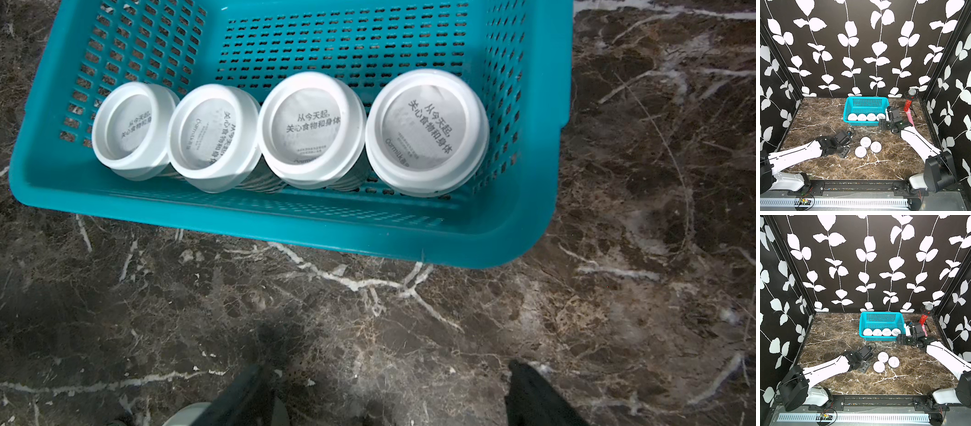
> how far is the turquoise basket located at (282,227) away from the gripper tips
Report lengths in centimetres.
9.1 cm.
